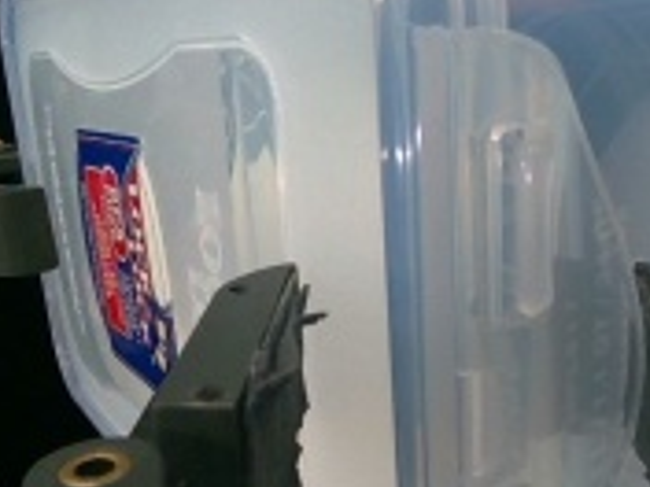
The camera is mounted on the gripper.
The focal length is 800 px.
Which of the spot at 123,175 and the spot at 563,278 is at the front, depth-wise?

The spot at 563,278.

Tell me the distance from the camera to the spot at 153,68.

0.184 metres.

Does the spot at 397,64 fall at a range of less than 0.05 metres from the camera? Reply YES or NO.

NO.

